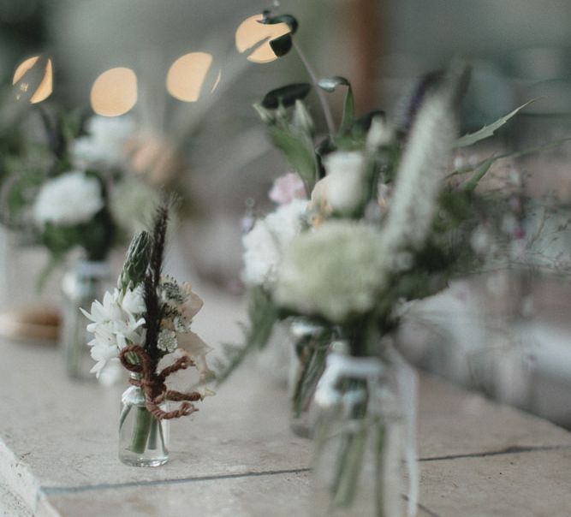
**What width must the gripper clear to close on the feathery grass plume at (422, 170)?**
2.1 cm.

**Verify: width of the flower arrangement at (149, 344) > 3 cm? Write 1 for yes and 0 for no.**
1

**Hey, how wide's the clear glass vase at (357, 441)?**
4.5 cm.

